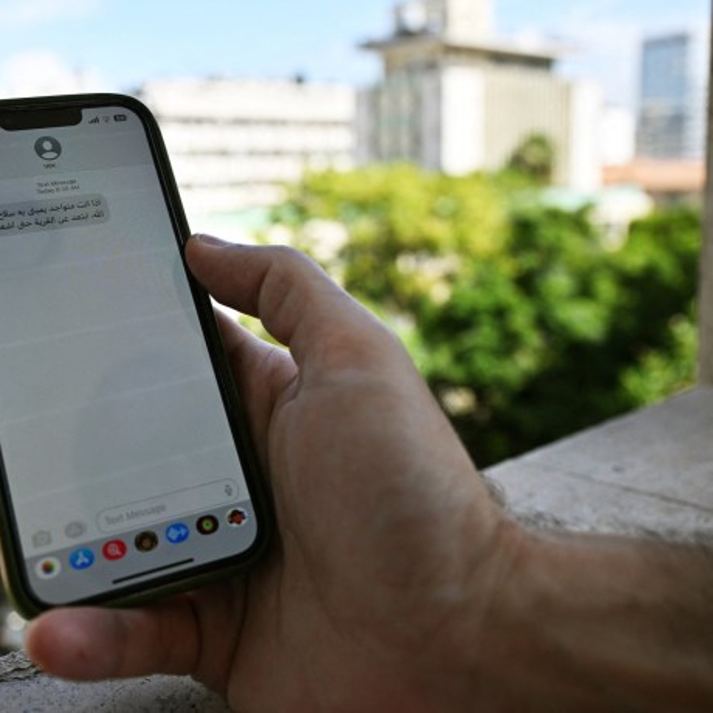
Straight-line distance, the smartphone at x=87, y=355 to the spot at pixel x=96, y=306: 1.6 centimeters.
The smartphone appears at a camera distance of 44.9 centimeters.
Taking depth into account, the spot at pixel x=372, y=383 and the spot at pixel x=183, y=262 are 8.7 centimeters apart.
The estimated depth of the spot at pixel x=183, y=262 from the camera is 47.5 centimeters.
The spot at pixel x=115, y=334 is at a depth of 45.7 centimeters.
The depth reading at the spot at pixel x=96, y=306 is 45.8 centimeters.
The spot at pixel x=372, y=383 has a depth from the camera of 41.3 centimeters.
